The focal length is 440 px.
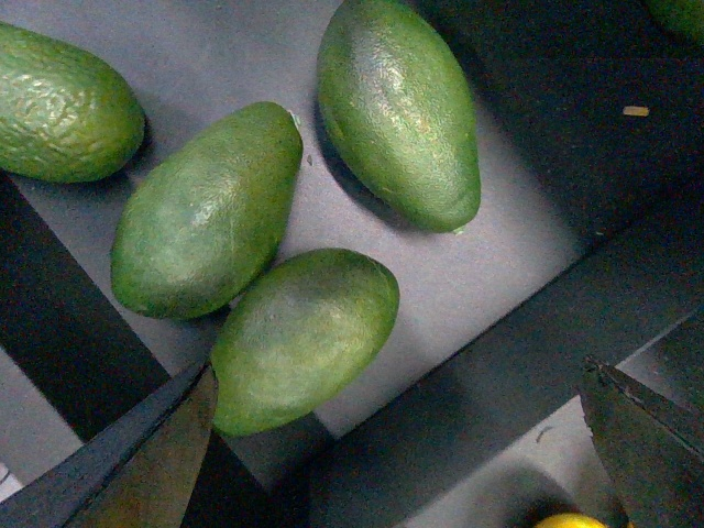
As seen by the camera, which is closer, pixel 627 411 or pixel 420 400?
pixel 627 411

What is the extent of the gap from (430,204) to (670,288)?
0.104 meters

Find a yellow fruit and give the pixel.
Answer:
(572, 520)

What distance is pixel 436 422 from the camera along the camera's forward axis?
0.191 meters

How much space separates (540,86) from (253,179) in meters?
0.147

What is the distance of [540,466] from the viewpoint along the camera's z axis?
8.63 inches

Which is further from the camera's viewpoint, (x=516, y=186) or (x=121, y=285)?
(x=516, y=186)

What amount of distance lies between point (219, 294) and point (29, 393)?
0.065 metres

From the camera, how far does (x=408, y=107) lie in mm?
153

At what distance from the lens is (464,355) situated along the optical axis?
0.698 ft

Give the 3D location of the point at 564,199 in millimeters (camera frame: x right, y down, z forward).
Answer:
(105, -35, 215)

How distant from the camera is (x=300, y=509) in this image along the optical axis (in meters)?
0.197

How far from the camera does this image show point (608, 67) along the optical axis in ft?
0.687

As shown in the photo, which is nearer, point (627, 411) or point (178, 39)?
point (627, 411)

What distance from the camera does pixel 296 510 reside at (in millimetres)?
198

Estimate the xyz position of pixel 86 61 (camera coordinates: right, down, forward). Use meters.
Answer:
(-0.098, -0.076, 0.159)

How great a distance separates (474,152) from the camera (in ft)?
0.558

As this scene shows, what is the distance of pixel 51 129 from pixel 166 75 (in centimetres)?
6.2
